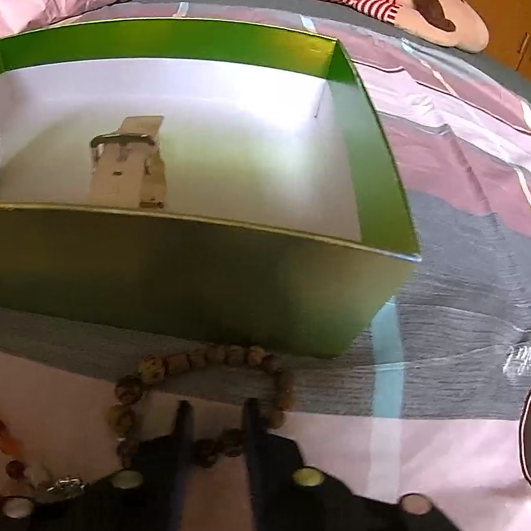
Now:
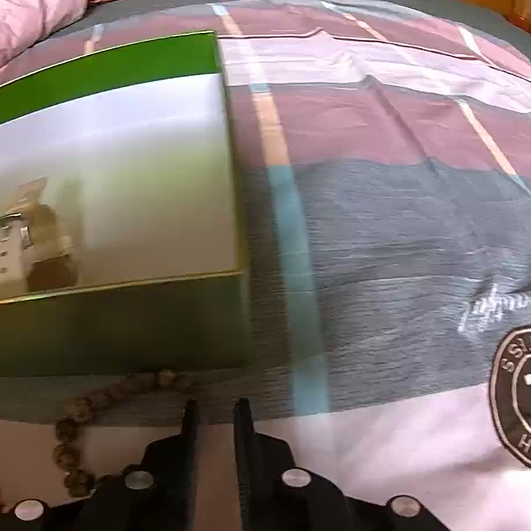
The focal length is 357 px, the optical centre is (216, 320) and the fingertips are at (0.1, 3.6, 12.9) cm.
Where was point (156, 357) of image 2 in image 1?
[244, 330]
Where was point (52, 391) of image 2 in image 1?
[115, 343]
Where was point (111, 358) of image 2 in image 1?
[192, 319]
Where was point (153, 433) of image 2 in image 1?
[232, 410]
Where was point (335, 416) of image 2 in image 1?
[404, 423]
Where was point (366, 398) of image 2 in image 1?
[430, 412]
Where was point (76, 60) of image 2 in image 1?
[174, 20]
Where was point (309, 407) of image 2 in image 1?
[385, 410]
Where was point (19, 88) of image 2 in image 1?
[110, 31]
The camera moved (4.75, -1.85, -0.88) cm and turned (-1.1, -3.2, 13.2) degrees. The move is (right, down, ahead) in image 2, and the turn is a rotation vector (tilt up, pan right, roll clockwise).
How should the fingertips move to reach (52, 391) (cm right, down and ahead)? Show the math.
Match in image 1: (115, 343)
Lens distortion: too large to triangulate
Depth by eye ≈ 15.6 cm
Right of the camera ≈ -7.9 cm
Down from the camera ≈ 3.4 cm
Offset = (right, down, depth) - fingertips = (-7.9, 3.4, 15.6) - (0.1, 3.6, 12.9) = (-8.0, -0.2, 2.7) cm
Between the fingers? no
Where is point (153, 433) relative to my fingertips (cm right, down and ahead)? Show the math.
Match in image 1: (232, 410)
Lens distortion: small
With the camera's turn undone = (232, 410) rotated by (1.1, 3.2, -13.2) degrees = (271, 395)
Shift in x = 271 - 153 = 118 px
Pixels from centre = 271 - 216 = 55 px
Depth = (focal length × move right - pixels from centre × move ahead) / shift = (357 × 4.75 - 55 × (-0.88)) / 118 = (1695.75 - (-48.4)) / 118 = 1744.15 / 118 = 14.8 cm
Right of the camera ≈ -2.7 cm
Down from the camera ≈ 4.9 cm
Offset = (right, down, depth) - fingertips = (-2.7, 4.9, 14.8) - (0.1, 3.6, 12.9) = (-2.8, 1.3, 1.9) cm
Between the fingers? maybe
